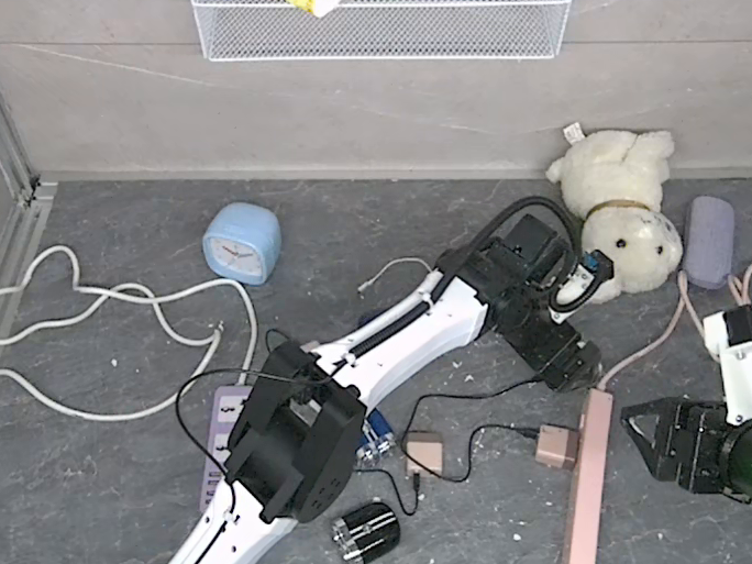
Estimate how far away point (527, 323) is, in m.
0.86
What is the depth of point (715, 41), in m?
1.08
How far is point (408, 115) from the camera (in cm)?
117.4
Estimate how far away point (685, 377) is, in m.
1.01
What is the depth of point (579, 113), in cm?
119.0
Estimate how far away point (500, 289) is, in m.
0.76
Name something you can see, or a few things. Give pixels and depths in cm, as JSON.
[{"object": "pink charger on pink strip", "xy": [552, 451], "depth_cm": 92.6}, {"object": "black silver shaver", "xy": [369, 532], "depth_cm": 85.5}, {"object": "pink power strip", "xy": [595, 483], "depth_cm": 88.5}, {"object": "lavender oval case", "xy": [710, 217], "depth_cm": 115.0}]
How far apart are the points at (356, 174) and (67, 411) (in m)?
0.55
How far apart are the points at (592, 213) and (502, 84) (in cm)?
22.1
